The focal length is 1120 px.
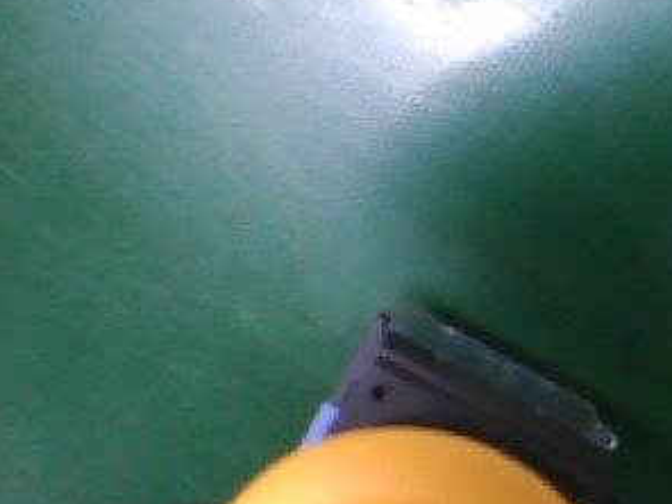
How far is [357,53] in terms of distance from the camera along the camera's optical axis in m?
0.175

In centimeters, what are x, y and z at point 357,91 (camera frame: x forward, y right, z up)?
(17.6, 0.3, 2.5)

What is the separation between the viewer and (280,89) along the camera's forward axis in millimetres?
178

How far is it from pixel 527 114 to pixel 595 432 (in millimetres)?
58

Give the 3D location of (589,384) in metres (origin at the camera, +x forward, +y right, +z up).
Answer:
(0.174, 0.040, -0.021)

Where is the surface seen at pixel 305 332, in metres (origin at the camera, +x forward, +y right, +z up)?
(0.181, -0.005, -0.013)

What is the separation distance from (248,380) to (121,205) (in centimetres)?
3.5

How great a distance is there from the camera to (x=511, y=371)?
0.147 m

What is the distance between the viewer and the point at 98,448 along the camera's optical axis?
0.190m

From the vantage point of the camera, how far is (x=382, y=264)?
0.584 feet

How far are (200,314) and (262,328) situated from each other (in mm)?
10

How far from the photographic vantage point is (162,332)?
7.31 inches

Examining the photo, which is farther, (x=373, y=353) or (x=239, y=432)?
(x=239, y=432)

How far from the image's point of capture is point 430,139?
0.573 ft

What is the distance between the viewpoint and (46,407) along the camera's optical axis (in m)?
0.191

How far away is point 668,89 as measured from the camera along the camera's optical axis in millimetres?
167

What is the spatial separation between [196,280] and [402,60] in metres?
0.049

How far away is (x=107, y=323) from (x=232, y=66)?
4.7cm

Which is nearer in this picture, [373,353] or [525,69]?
[373,353]
